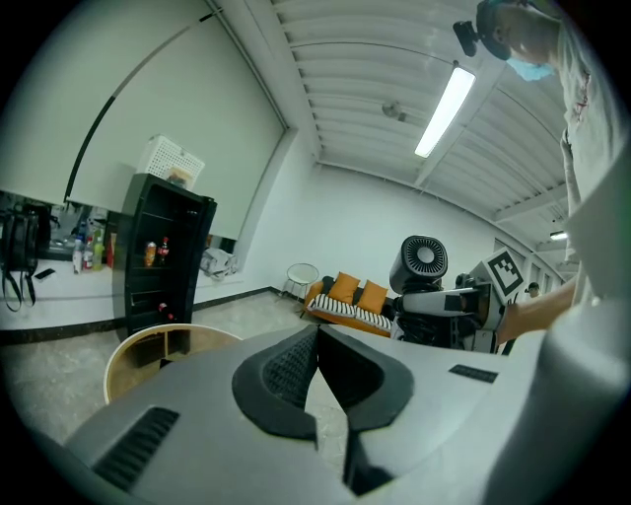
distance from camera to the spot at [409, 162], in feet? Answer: I'd say 6.9 ft.
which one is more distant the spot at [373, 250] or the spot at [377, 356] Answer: That's the spot at [373, 250].
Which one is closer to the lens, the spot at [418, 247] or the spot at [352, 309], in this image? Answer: Should be the spot at [418, 247].
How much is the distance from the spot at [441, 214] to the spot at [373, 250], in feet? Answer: 5.1 ft
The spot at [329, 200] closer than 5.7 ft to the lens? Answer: no
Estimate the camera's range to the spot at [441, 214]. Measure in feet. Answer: Roughly 7.6 ft.
